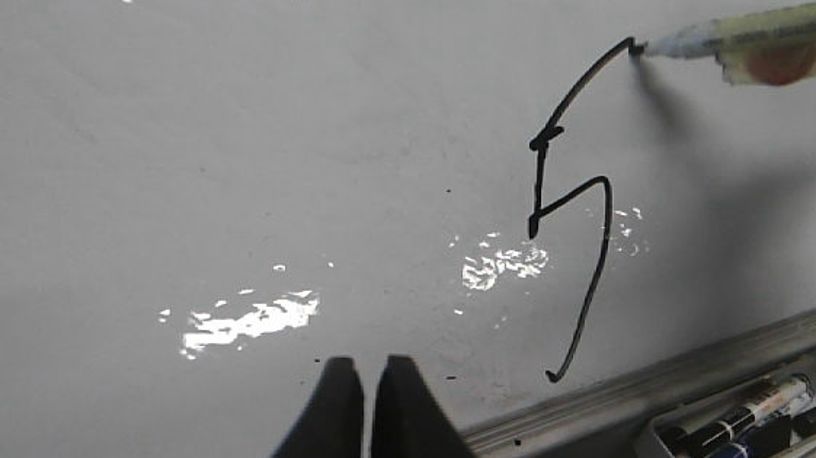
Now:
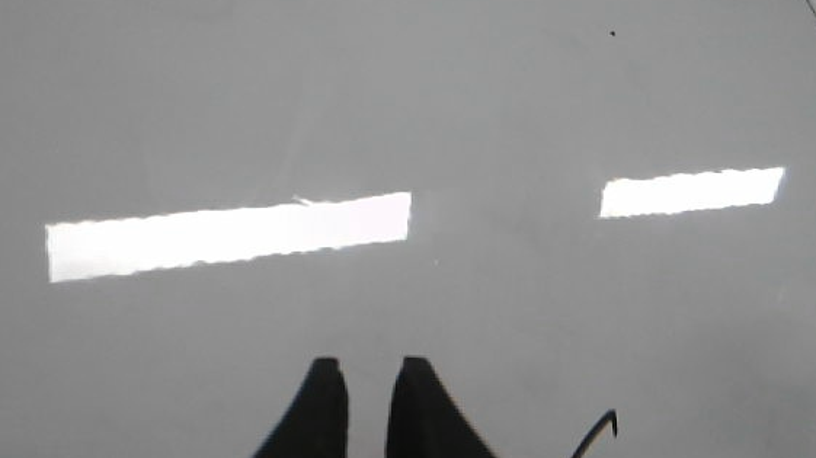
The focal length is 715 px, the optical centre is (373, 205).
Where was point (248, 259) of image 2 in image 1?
out of view
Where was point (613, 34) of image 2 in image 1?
out of view
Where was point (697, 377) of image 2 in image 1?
[730, 12]
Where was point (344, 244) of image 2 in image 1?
out of view
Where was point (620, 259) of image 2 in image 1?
out of view
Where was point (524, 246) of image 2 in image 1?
out of view
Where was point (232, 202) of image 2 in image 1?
out of view
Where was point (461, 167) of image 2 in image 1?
out of view
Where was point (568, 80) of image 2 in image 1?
out of view
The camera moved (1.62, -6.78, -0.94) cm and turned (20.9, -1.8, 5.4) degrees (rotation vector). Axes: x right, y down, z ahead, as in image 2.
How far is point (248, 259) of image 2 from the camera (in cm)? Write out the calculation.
Same point in image 1: out of view, so can't triangulate
Estimated depth ~ 30.3 cm
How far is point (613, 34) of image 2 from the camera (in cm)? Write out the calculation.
Same point in image 1: out of view, so can't triangulate
Estimated depth ~ 45.9 cm
